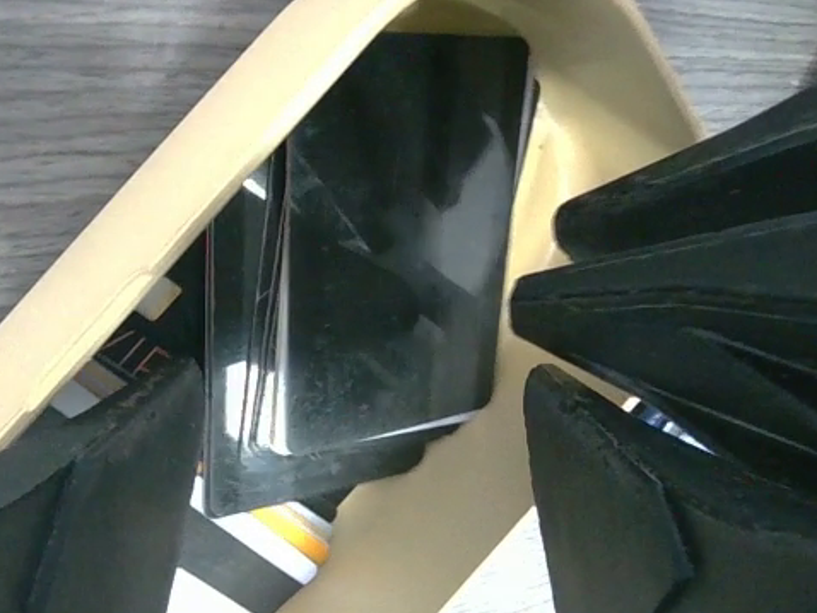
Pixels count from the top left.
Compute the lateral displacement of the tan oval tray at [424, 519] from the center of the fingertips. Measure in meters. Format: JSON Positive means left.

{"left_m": -0.014}

